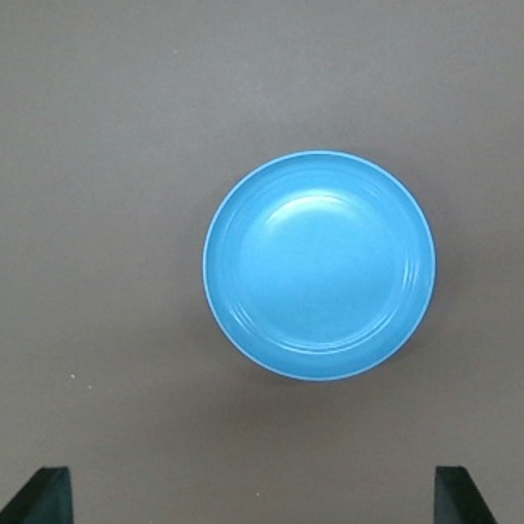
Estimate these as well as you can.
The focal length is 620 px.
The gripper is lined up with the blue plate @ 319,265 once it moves 3.2 centimeters to the right and 1.3 centimeters up.
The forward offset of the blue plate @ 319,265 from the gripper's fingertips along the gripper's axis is 38.2 centimeters.
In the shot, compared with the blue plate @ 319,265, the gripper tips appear lower.
